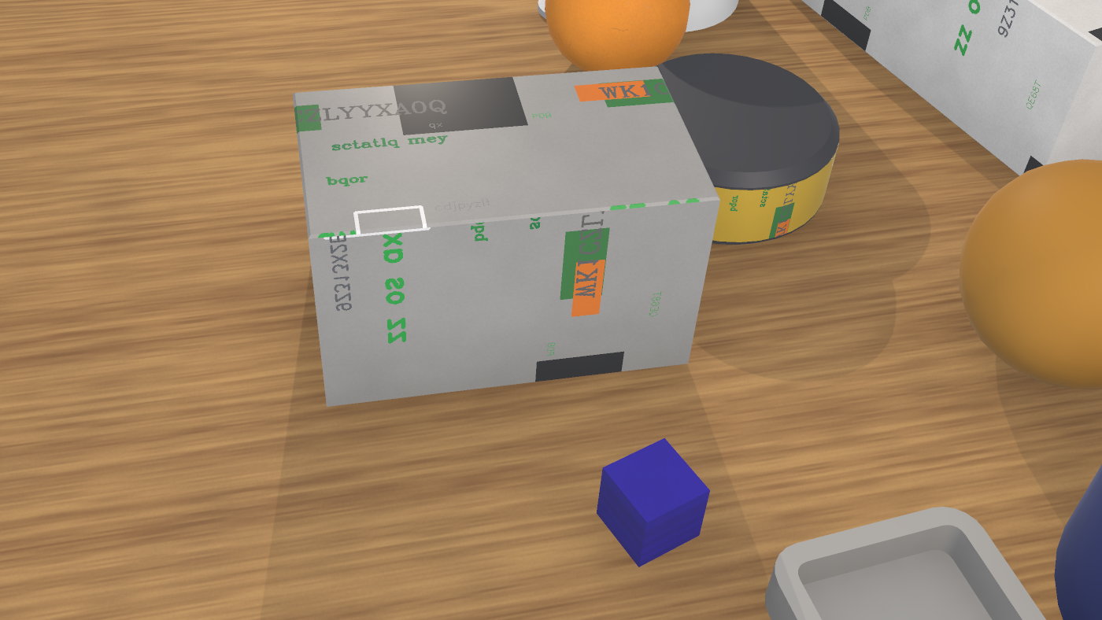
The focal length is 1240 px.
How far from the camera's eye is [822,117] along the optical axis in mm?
472

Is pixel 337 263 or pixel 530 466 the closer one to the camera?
pixel 337 263

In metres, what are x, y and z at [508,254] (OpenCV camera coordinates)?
(-0.013, -0.017, 0.370)

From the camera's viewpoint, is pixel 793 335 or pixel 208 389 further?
pixel 793 335

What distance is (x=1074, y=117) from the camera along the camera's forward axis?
0.48m

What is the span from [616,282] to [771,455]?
7.6cm

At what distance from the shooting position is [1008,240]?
0.40 metres

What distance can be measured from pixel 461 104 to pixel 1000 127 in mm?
242

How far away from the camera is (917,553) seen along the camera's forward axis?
1.215ft

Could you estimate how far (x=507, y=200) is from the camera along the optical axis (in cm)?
36.6

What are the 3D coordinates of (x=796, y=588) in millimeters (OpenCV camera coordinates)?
(68, 78, 345)

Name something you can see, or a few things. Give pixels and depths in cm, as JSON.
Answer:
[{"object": "can", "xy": [756, 142], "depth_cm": 45.9}]

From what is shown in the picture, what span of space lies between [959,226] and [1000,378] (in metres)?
0.08

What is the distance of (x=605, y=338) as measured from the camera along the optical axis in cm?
40.6

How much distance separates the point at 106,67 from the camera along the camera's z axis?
530 millimetres

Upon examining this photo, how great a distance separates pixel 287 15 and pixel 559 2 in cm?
13.4

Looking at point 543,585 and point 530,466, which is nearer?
point 543,585

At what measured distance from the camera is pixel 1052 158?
495 mm
